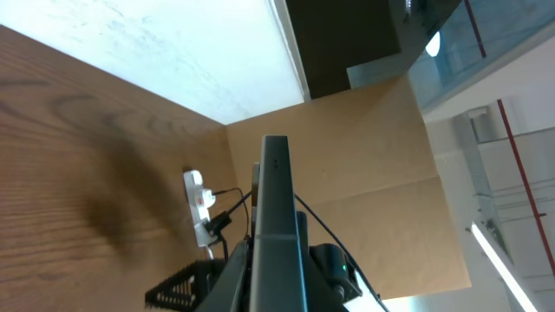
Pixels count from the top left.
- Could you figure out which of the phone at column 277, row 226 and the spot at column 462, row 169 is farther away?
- That would be the spot at column 462, row 169.
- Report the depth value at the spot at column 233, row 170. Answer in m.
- Maybe 1.201 m.
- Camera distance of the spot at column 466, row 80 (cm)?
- The depth is 233.5 cm.
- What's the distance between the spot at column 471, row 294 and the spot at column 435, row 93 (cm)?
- About 225.6 cm apart.
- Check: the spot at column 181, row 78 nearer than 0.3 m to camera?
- Nope.
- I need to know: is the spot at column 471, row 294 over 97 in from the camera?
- Yep.
